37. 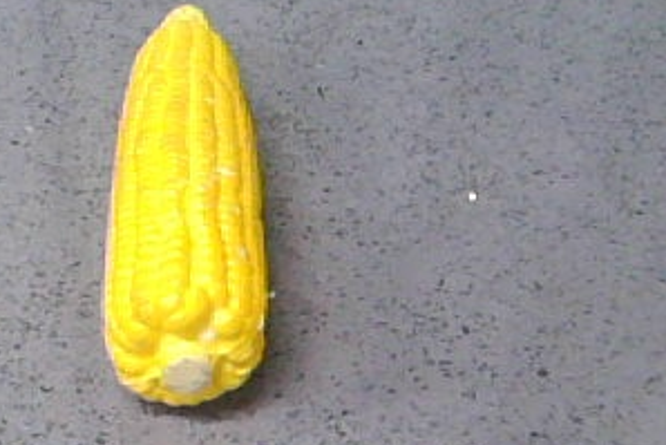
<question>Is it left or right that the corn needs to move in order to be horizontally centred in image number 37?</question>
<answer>right</answer>
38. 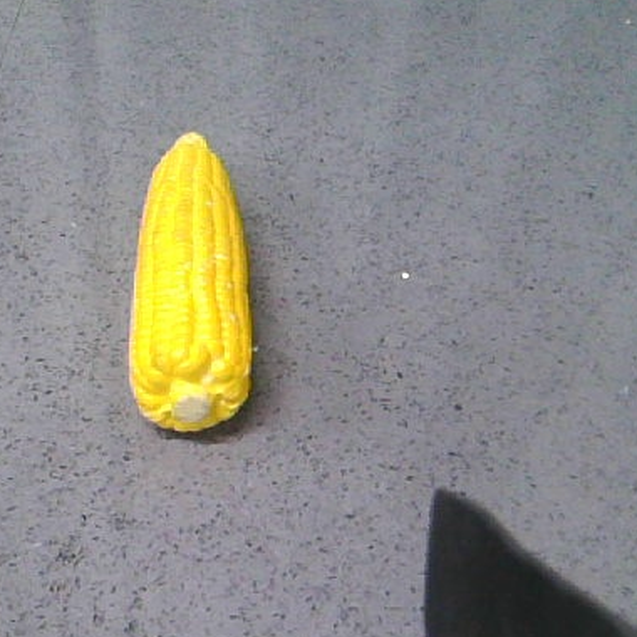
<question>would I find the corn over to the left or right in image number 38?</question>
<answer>left</answer>
